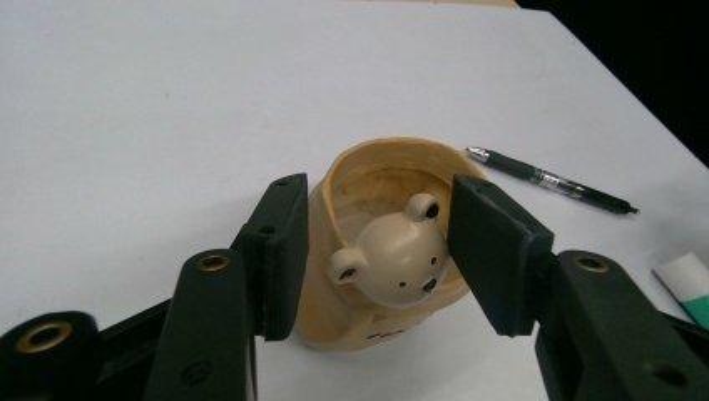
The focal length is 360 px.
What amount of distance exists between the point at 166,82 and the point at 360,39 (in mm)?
165

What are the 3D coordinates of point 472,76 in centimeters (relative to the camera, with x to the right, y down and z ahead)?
(10.9, -11.6, 33.5)

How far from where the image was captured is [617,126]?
0.363 metres

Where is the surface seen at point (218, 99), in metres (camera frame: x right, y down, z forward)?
(-0.089, -0.066, 0.235)

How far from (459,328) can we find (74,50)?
28.4cm

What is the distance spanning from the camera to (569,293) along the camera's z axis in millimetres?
64

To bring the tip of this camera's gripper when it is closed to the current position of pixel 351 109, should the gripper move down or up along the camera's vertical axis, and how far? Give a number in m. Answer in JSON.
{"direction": "up", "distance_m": 0.069}

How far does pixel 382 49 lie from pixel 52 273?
0.909 feet

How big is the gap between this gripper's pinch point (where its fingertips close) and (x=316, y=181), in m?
0.117

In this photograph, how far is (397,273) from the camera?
8.4 centimetres

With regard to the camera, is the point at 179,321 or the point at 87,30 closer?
the point at 179,321

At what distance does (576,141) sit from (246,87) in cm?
28.7

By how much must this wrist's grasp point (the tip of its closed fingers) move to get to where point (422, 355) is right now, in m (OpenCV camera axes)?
(0.025, 0.077, 0.073)

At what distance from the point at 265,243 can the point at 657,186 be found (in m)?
0.386

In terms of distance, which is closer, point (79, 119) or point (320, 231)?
point (320, 231)

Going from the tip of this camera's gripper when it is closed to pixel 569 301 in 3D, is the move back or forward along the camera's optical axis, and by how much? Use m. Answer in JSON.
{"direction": "back", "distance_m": 0.048}

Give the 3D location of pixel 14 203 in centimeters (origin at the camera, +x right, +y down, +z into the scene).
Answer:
(-15.9, 0.1, 16.9)

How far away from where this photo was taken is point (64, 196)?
6.95 inches

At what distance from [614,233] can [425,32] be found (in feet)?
0.792

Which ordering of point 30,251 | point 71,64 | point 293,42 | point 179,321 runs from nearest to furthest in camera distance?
point 179,321 < point 30,251 < point 71,64 < point 293,42

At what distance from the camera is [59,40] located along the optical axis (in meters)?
0.225

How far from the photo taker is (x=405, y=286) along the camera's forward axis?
0.085m

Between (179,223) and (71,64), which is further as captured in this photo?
(71,64)

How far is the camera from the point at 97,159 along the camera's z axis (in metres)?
0.191

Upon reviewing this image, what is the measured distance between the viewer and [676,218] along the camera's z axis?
308 millimetres

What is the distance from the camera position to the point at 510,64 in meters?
0.366

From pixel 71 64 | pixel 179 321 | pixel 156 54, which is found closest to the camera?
pixel 179 321
